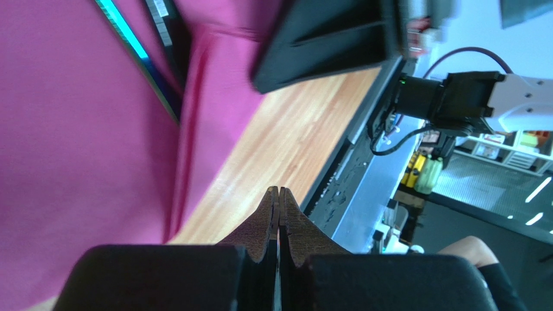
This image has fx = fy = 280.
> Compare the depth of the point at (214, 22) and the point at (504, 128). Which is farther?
the point at (504, 128)
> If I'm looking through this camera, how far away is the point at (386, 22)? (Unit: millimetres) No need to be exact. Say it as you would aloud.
one hundred thirty-three millimetres
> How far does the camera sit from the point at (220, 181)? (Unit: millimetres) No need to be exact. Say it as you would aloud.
one hundred eighty-six millimetres
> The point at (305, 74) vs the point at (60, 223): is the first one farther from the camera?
yes
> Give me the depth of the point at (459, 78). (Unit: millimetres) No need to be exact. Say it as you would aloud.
three hundred ninety-three millimetres
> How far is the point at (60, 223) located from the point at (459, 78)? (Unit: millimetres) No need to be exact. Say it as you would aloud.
four hundred sixty-four millimetres
